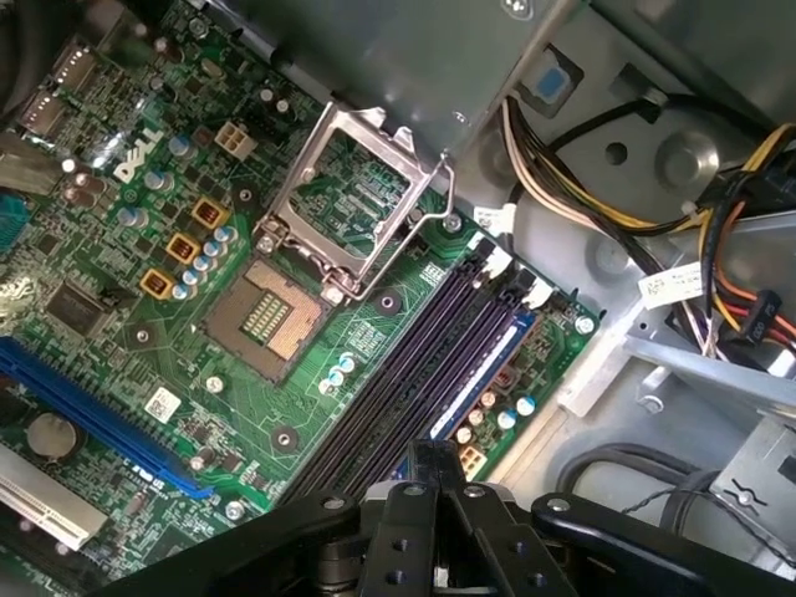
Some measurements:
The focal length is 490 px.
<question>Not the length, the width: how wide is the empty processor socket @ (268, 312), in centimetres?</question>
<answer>4.0 centimetres</answer>
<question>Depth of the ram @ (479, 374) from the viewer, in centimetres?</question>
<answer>18.8 centimetres</answer>
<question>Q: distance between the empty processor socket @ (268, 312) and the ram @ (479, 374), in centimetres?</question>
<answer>9.3 centimetres</answer>
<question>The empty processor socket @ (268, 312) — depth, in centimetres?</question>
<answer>21.1 centimetres</answer>
